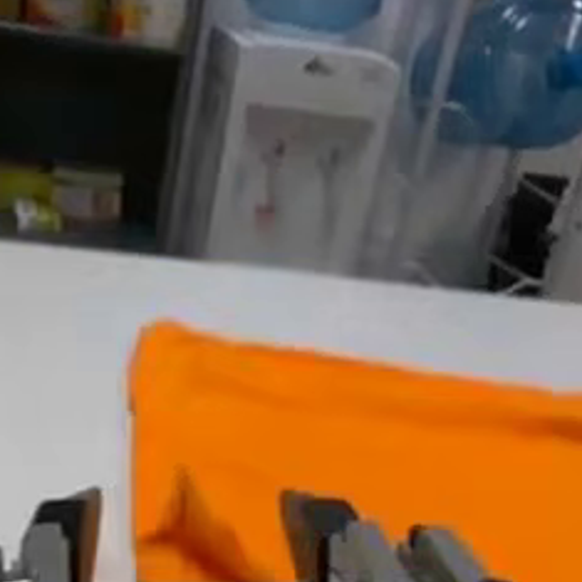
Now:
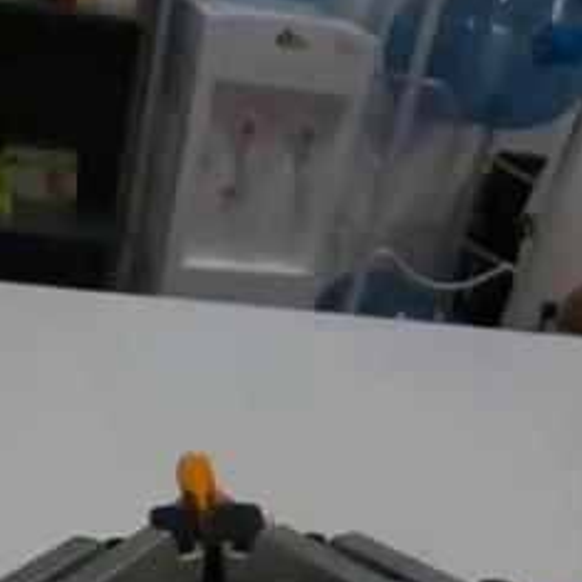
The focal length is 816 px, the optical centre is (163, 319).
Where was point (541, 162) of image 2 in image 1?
[563, 183]
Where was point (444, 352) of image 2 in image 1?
[436, 310]
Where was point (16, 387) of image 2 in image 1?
[80, 318]
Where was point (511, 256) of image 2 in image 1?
[536, 272]
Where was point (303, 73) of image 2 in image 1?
[330, 97]
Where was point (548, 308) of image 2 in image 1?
hidden
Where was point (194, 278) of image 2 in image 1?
hidden
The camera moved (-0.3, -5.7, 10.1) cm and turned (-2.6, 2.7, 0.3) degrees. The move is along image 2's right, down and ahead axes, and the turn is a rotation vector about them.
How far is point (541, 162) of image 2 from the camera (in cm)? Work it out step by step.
Same point in image 1: (563, 183)
Lens distortion: small
With the camera's turn undone = (563, 183) rotated by (2.6, -2.7, -0.3) degrees = (519, 146)
Parallax in x = 519 − 541 = -22 px
Pixels from centre = 519 − 163 = 356 px
Depth = (focal length × move right − pixels from centre × move ahead) ÷ parallax = (816 × (-0.3) − 356 × 10.1) ÷ (-22) = (-244.8 − 3595.6) ÷ (-22) = -3840.4 ÷ (-22) = 174.6 cm
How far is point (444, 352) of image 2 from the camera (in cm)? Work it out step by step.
Same point in image 1: (436, 310)
Lens distortion: small
With the camera's turn undone = (436, 310) rotated by (2.6, -2.7, -0.3) degrees = (394, 272)
Parallax in y = 272 − 352 = -80 px
Pixels from centre = 272 − 319 = -47 px
Depth = (focal length × move down − pixels from centre × move ahead) ÷ parallax = (816 × (-5.7) − (-47) × 10.1) ÷ (-80) = (-4651.2 − (-474.7)) ÷ (-80) = -4176.5 ÷ (-80) = 52.2 cm
